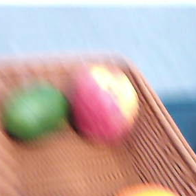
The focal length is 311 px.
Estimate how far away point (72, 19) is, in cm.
64.1
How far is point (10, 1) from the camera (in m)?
0.669
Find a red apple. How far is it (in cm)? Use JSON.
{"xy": [105, 102], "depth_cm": 32.2}
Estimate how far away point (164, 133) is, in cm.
32.8
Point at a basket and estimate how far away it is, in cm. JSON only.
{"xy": [38, 177], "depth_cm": 32.8}
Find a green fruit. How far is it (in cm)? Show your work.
Location: (34, 111)
Endpoints: (3, 125), (64, 96)
Size in pixels = √((64 - 3)² + (125 - 96)²) = 68 px
Physical size ≈ 7.5 cm
Distance from the camera = focal length × physical size / size in pixels = 311 × 7.5 / 68 = 34.3 cm
